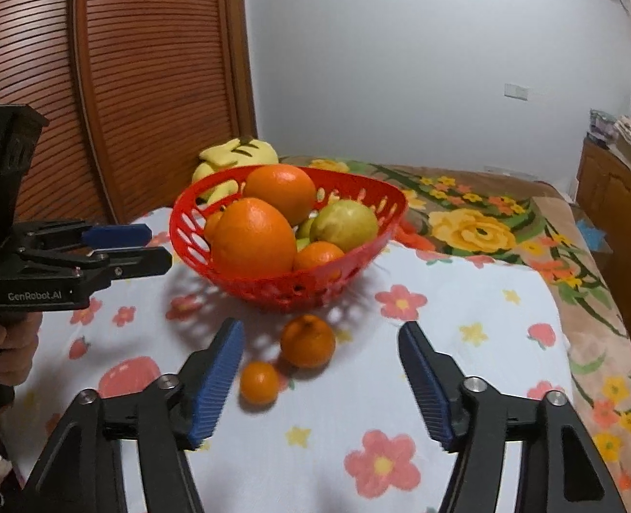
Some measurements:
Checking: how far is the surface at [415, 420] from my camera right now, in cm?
roughly 19.5 centimeters

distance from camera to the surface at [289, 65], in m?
roughly 1.859 meters

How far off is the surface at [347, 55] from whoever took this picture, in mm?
roughly 1684 millimeters

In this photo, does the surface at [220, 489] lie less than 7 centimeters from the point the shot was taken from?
no

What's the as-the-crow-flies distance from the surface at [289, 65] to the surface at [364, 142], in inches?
roughly 32.1 inches

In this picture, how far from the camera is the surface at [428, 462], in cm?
roughly 16.5 centimeters

